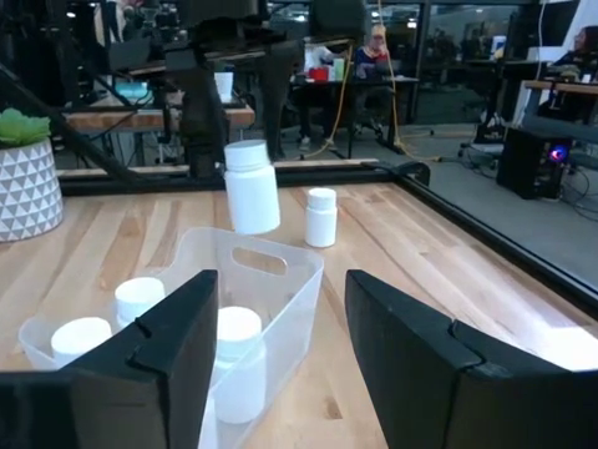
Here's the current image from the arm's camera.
How long does the bottle near (249, 176) measure from end to end in cm? Leave out the unit. -> 7.3
2 centimetres wide hole, the bottle near (249, 176) pass or not
Write 1 for yes and 0 for no. -> 0
